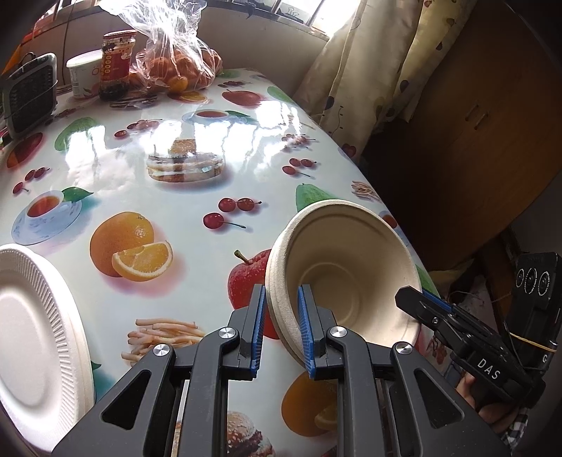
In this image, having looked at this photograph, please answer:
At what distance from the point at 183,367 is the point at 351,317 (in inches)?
6.00

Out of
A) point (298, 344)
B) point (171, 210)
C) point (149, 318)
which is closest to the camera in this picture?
point (298, 344)

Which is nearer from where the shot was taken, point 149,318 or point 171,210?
point 149,318

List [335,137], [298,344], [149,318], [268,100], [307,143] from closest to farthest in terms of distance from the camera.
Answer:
[298,344], [149,318], [307,143], [268,100], [335,137]

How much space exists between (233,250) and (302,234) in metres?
0.072

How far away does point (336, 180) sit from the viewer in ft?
1.036

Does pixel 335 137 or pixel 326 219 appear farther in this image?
pixel 335 137

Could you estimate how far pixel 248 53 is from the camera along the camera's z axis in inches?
19.15

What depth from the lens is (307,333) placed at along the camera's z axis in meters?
0.080

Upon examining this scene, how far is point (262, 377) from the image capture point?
0.463 feet

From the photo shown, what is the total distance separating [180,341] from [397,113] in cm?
106.3

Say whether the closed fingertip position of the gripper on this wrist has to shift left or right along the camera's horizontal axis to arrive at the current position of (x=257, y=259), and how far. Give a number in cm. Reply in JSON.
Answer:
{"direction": "left", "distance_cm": 2.0}

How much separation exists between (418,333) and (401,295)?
0.117 feet

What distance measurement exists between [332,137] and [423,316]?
1.770 feet

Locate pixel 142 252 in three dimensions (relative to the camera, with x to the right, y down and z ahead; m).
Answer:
(-0.115, 0.014, 0.156)

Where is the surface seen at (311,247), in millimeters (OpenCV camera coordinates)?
(25, 9, 166)

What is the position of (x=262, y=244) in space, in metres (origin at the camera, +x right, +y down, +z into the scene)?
(-0.017, 0.008, 0.209)

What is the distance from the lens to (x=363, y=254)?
0.179m

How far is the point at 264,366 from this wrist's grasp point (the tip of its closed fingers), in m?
0.070

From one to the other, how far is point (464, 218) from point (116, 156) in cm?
104.5

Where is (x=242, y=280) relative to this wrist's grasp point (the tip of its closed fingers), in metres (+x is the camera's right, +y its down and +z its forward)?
(-0.031, 0.003, 0.050)

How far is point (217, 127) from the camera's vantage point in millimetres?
289

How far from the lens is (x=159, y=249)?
16.4 cm

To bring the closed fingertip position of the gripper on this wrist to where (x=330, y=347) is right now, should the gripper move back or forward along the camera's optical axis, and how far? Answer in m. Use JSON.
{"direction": "back", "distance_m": 0.056}

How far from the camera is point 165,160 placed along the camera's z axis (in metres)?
0.218

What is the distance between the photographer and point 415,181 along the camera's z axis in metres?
0.794

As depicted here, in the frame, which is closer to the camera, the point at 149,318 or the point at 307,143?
the point at 149,318
